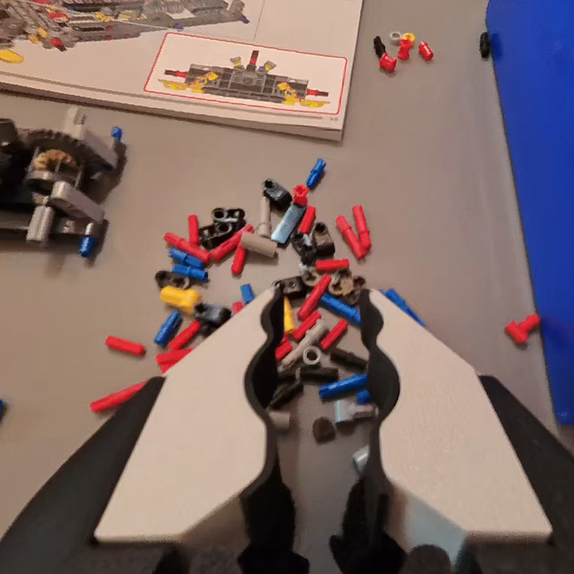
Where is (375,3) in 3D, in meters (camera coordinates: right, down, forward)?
(0.060, -0.178, 0.285)

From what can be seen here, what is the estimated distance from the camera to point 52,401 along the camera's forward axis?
170mm

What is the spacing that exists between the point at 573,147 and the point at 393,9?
180 mm

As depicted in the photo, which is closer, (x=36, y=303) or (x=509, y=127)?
(x=36, y=303)

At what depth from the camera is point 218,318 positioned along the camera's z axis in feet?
0.58

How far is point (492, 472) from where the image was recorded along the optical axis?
0.07 meters

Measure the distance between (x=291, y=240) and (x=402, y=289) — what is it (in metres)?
0.06

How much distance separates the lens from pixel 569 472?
0.06m

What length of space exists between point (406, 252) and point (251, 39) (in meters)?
0.16

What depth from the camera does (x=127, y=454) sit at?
2.98 inches

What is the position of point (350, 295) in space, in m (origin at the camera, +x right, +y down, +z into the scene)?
(0.030, 0.005, 0.186)

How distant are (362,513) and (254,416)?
0.304 ft

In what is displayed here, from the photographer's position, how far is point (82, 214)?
0.20 m

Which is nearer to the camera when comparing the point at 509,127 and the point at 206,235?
the point at 206,235

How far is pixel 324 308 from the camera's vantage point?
18.5 cm

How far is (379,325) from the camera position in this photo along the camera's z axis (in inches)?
4.38
